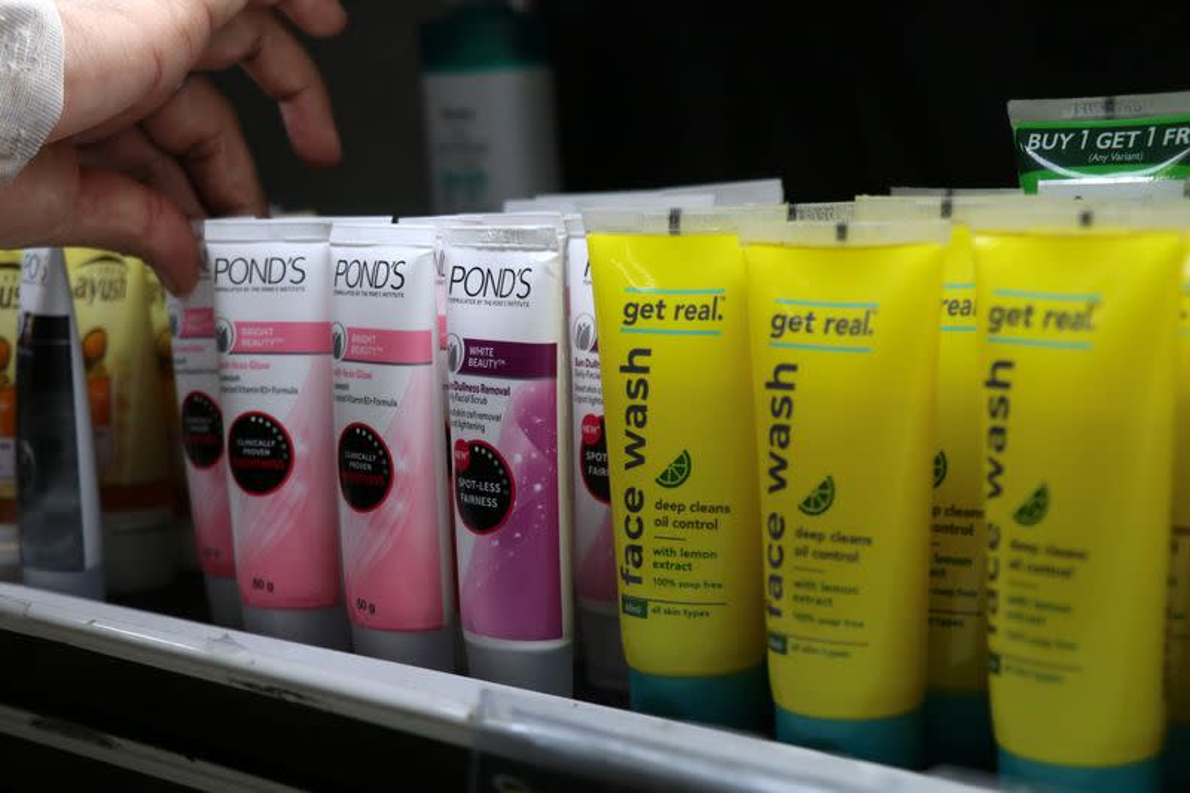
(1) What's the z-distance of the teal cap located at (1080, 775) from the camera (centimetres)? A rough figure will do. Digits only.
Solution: 48
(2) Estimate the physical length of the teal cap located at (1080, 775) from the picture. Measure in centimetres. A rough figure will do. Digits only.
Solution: 4
